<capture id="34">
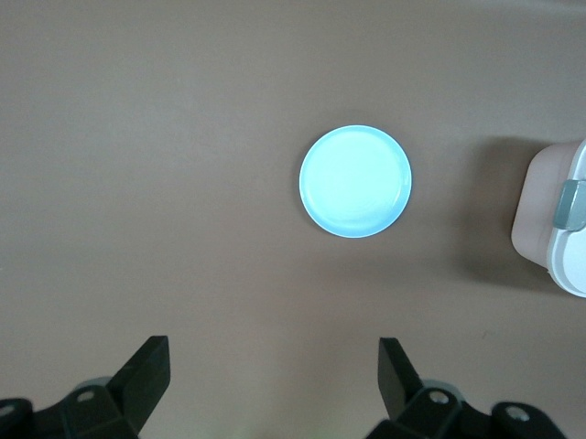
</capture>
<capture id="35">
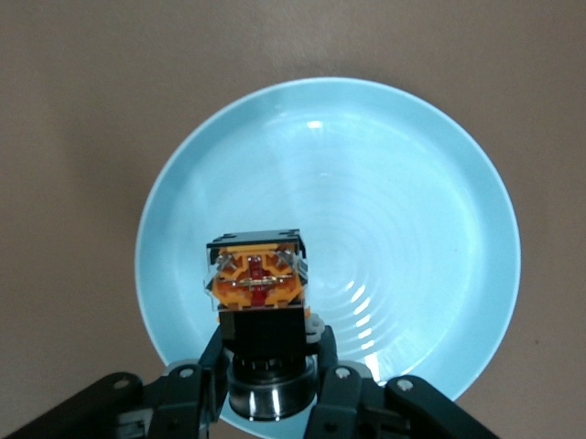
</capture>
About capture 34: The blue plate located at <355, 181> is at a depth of 60.2 centimeters.
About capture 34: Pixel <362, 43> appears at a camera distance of 57.0 centimeters.
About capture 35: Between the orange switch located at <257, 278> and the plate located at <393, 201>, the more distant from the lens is the plate.
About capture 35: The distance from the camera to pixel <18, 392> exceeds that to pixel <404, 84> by 2.7 centimeters.
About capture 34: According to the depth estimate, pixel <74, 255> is 62.5 centimeters from the camera.
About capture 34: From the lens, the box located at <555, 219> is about 46.8 centimeters away.
